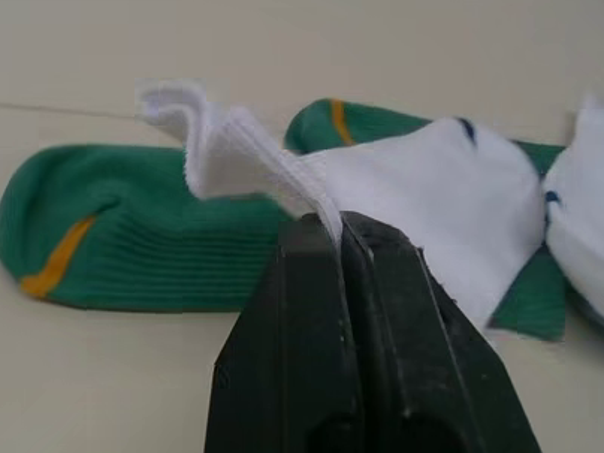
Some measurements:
How far off is the surface at (38, 248) from the green sock located at (121, 233) (cm)? Answer: 2.7cm
How far off is the surface at (117, 192) from the surface at (233, 404) (cm)? Answer: 16.1cm
How far off is the surface at (347, 108) from the surface at (233, 364) (cm)? Answer: 23.7cm
How far off is the surface at (242, 133) from the surface at (470, 181) (cm)? Answer: 15.6cm
Which is nearer to us in this shot, the surface at (233, 404) or the surface at (470, 181)? Answer: The surface at (233, 404)
For this image, determine the depth of the green sock located at (121, 233). (in cm) Answer: 19.7cm
Give me the depth of the surface at (233, 364). (in cm) Answer: 6.6cm
In terms of distance to the camera, which is greater: the surface at (38, 248) or the surface at (347, 108)? Answer: The surface at (347, 108)
